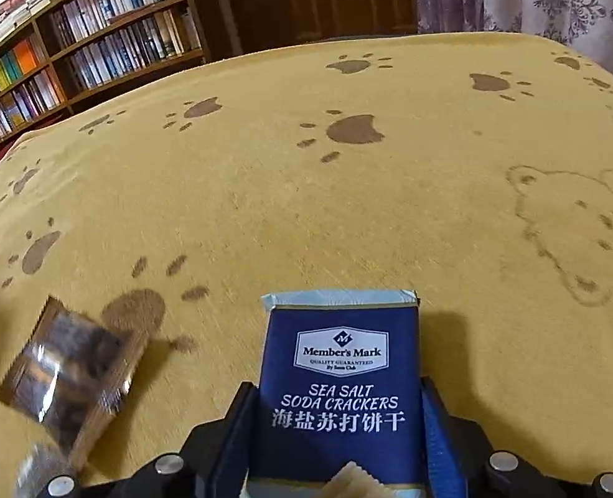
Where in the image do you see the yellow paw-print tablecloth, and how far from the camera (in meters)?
[401,160], 0.216 meters

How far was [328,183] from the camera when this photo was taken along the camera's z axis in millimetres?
212

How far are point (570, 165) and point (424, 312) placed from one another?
0.478 feet

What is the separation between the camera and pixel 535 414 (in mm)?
103

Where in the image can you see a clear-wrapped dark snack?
(73, 373)

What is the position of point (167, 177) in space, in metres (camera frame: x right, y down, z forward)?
(-0.101, -0.053, 0.262)

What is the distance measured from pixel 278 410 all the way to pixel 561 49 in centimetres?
47.6

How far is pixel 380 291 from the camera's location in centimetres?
13.2

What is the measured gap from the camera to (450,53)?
1.133ft

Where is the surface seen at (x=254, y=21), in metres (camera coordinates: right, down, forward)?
(-0.244, -1.015, 1.479)

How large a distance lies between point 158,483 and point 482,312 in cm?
12.5

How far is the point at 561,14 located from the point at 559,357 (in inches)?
32.74

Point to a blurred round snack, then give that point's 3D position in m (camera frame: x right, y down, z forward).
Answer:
(40, 472), at (-0.111, 0.085, 0.107)

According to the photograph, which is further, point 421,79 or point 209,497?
point 421,79

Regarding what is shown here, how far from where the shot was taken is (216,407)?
0.433 feet

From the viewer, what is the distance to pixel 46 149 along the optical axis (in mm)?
390

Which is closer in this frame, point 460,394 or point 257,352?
point 460,394

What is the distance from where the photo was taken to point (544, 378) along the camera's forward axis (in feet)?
0.36

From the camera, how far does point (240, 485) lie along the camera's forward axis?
8.6 cm
